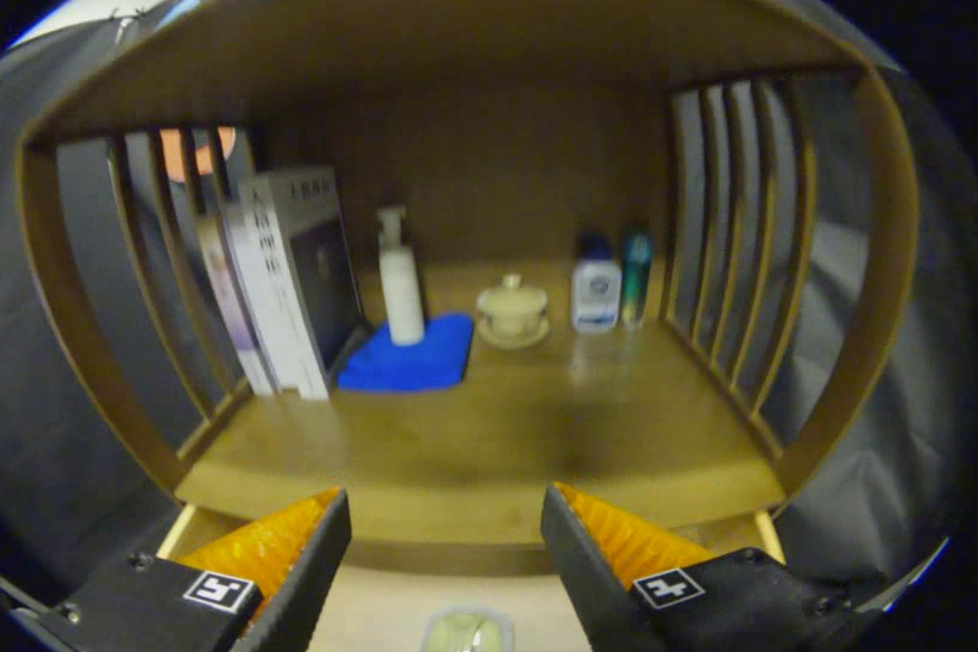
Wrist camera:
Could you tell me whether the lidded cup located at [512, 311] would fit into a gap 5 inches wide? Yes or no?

yes

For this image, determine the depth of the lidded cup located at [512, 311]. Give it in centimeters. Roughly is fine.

about 44 centimeters

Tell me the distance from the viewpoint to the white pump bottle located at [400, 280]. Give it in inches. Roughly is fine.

about 18 inches

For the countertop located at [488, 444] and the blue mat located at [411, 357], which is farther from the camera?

the blue mat

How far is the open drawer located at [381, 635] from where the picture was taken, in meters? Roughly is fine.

about 0.26 meters

